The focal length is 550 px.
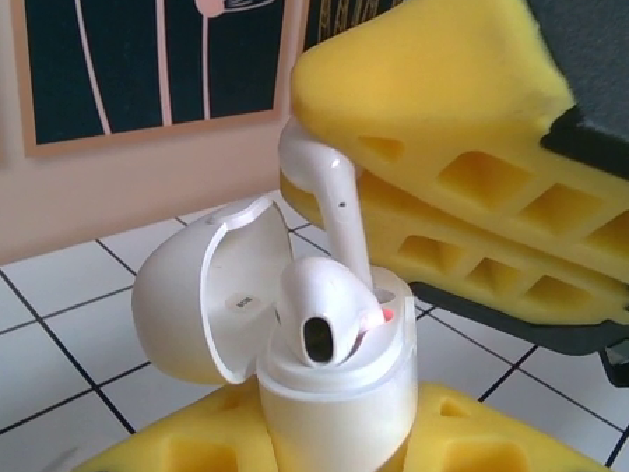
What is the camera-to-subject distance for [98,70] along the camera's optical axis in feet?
1.752

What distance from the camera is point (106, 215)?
61.0 cm

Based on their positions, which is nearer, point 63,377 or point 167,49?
point 63,377

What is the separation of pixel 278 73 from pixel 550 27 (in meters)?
0.664

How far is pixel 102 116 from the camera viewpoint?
1.827ft

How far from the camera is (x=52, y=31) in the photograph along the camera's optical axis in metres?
0.487

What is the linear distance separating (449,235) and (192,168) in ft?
1.997

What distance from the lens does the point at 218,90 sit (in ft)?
2.132

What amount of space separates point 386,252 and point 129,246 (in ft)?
1.762

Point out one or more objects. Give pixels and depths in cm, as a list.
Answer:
- charging case (334, 434): 6.9 cm

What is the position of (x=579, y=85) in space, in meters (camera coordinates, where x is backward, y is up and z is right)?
(-0.070, 0.020, 0.035)

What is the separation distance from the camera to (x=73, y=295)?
0.511m

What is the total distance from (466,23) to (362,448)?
6.0 cm

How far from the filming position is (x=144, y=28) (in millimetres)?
550

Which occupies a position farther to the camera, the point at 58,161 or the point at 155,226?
the point at 155,226

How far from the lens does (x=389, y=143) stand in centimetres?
8.0

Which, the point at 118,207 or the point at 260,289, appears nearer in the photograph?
the point at 260,289

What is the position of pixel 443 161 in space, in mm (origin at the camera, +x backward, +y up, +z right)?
(-77, 11, 18)
